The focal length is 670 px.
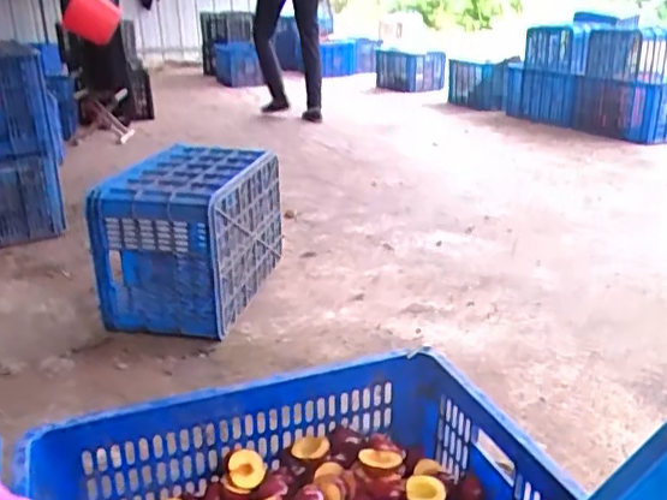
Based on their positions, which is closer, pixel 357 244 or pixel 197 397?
pixel 197 397

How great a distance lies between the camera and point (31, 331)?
1.659 meters

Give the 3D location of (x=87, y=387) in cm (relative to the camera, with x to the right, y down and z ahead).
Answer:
(-52.9, 29.5, 143.8)

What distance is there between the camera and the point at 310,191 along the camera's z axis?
9.338ft

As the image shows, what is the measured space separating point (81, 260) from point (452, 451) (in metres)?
1.530

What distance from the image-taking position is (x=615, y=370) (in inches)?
57.00

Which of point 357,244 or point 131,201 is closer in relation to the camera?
point 131,201

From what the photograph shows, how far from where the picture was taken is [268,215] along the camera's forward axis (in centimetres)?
186.1

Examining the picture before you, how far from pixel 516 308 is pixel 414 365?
0.916 metres

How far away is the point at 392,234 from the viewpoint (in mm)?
2228

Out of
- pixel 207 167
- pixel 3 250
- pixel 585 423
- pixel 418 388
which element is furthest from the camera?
pixel 3 250

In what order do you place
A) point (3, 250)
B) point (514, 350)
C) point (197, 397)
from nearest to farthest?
point (197, 397), point (514, 350), point (3, 250)

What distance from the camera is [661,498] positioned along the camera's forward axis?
1.370 ft

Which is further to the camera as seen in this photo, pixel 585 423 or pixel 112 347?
pixel 112 347

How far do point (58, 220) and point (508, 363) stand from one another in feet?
5.157

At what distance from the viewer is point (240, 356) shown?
60.89 inches

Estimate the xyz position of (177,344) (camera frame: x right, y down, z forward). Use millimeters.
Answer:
(-367, 221, 1573)

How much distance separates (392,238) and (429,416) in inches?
50.85

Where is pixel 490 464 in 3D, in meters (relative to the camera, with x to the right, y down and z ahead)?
(0.195, 0.266, 0.832)

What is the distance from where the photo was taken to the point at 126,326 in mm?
1609

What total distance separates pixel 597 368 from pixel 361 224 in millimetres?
1074

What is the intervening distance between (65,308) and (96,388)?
1.247 ft

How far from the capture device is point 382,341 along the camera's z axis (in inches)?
64.11
